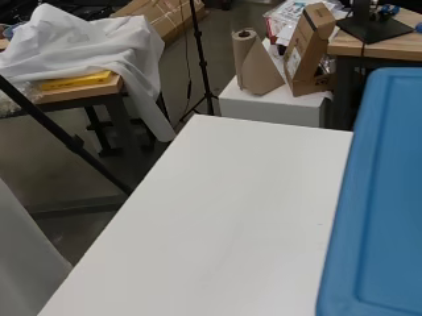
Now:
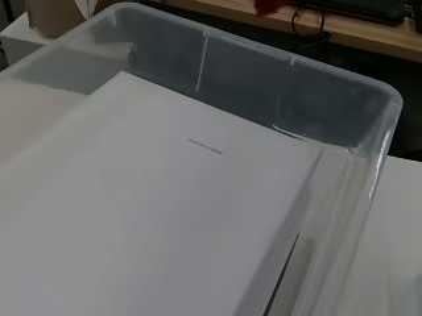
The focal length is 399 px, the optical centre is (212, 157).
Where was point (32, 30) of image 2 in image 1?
[241, 90]
